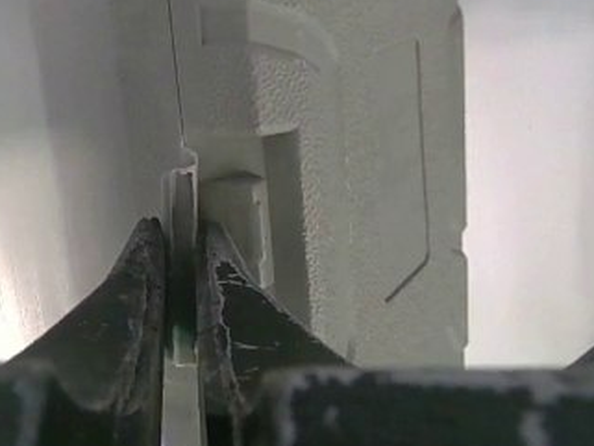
In the comparison between point 198,36 and point 491,69, the closer to the camera is point 198,36.
Point 228,337 lies at roughly 88 mm from the camera.
When point 358,306 and point 43,343 are compared by camera distance, the farther is point 358,306.
